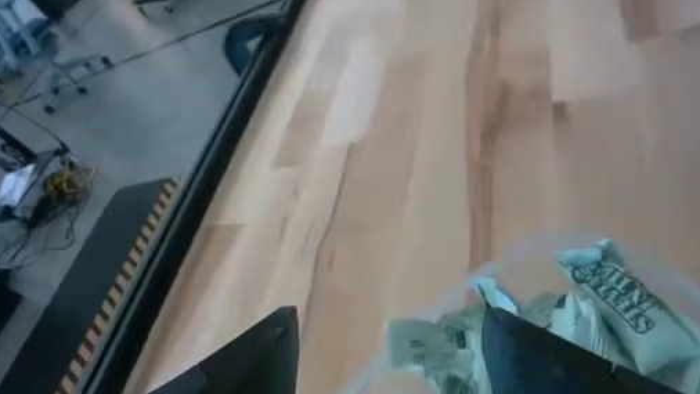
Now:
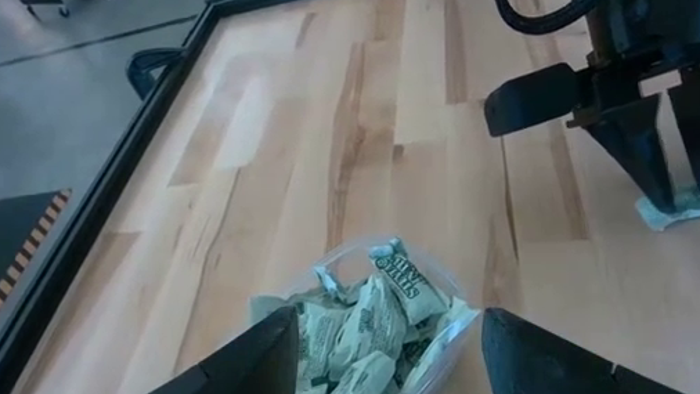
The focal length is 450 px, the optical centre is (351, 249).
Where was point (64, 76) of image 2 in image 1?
[170, 68]
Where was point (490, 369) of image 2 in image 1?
on the gripper
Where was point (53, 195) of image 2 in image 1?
[165, 182]
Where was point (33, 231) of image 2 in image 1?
[149, 216]
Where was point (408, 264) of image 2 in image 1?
[629, 278]
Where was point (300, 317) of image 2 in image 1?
[460, 351]
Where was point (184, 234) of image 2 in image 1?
[290, 226]
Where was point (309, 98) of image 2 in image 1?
[430, 54]
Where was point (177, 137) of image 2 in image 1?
[278, 113]
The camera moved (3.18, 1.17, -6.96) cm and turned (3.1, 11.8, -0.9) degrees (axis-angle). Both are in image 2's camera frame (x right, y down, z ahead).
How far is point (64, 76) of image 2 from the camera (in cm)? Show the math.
Same point in image 1: (170, 68)
Lens distortion: small
With the camera's turn undone = (170, 68) rotated by (-3.1, -11.8, 0.9) degrees = (59, 73)
Disparity in x = 59 - 64 = -5 px, too small to triangulate
Estimated depth ≈ 280.6 cm
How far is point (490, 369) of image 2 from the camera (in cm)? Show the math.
Same point in image 1: it moves with the camera, so can't triangulate
Estimated depth ≈ 10.1 cm
